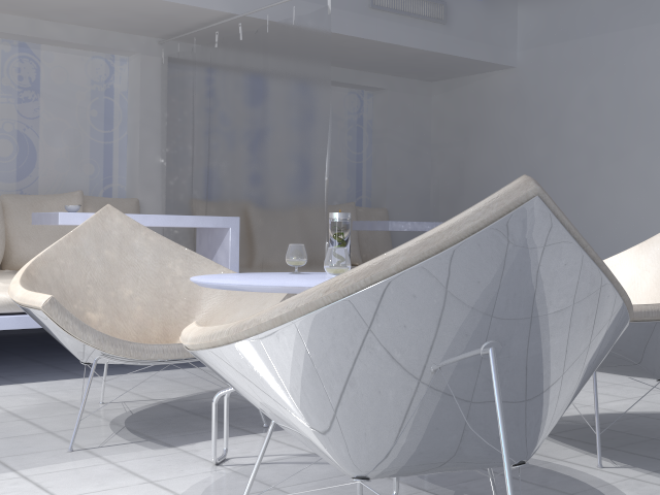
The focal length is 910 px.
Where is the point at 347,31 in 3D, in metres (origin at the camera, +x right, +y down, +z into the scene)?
(0.12, -1.46, 6.15)

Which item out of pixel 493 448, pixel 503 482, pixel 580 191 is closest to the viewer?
pixel 493 448

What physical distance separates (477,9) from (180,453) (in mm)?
5012

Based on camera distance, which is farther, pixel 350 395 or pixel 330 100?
pixel 330 100

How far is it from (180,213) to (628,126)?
3.15 metres

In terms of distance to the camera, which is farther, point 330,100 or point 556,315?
point 330,100

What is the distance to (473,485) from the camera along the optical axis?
2.41 m

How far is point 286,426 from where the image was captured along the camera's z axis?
67.4 inches

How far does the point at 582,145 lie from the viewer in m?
6.62

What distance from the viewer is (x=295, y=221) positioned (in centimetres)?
508

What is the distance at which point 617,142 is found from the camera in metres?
6.37

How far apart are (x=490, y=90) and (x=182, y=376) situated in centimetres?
417

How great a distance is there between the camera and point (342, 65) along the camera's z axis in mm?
7266

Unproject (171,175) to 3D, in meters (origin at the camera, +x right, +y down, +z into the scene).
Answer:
(-1.07, -0.49, 6.27)

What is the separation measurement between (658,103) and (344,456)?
5.14 metres

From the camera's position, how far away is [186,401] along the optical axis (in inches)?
142

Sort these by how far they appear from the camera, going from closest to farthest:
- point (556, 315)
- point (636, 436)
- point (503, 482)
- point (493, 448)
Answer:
point (556, 315), point (493, 448), point (503, 482), point (636, 436)

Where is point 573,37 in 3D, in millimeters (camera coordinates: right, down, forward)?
(1817, -1566, 6680)

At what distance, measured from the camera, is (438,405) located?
1.61 m

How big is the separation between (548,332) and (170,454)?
1.52 metres

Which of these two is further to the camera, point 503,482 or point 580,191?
point 580,191

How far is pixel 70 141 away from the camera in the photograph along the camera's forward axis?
248 inches

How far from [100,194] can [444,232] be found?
530 centimetres
